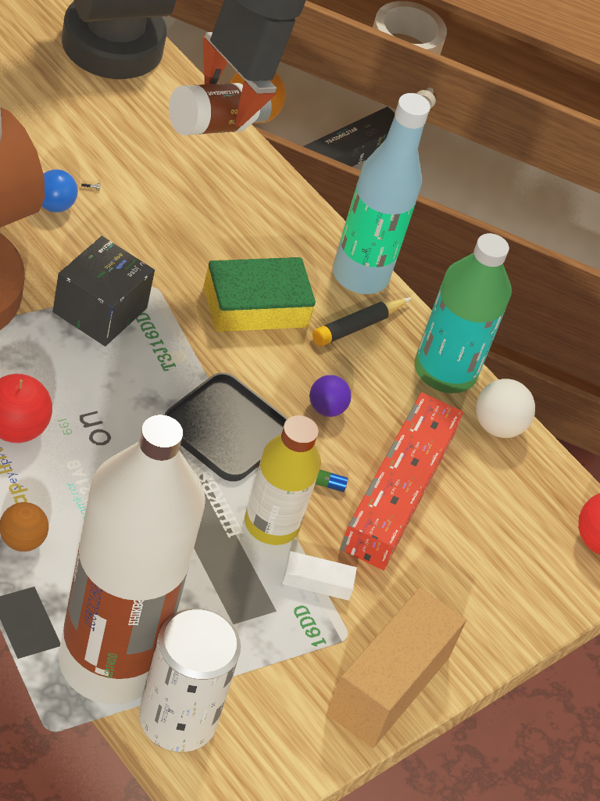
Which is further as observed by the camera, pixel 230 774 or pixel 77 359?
pixel 77 359

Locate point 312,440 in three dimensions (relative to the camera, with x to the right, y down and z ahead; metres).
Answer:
(0.011, 0.034, 1.735)

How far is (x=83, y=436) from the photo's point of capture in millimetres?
1863

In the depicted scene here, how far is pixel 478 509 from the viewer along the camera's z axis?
189.9cm

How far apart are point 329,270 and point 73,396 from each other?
1.054 ft

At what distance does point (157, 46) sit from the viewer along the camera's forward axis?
7.142ft

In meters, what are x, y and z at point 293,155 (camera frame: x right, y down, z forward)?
(-0.009, -0.319, 2.642)

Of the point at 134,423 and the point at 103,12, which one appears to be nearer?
the point at 134,423

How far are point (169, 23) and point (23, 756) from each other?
105.3 centimetres

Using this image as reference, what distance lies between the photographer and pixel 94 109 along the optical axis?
2.144m

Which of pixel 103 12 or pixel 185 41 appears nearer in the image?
pixel 103 12

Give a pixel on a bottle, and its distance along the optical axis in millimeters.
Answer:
(130, 564), 1537 millimeters

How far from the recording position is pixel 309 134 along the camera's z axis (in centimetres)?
281.1

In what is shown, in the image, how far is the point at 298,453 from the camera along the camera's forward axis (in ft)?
5.722

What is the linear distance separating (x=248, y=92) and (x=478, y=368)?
1.161 feet

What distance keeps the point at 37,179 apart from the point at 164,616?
0.444 meters

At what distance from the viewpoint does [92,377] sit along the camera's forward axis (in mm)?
1909

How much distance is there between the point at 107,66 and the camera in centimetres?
216.1
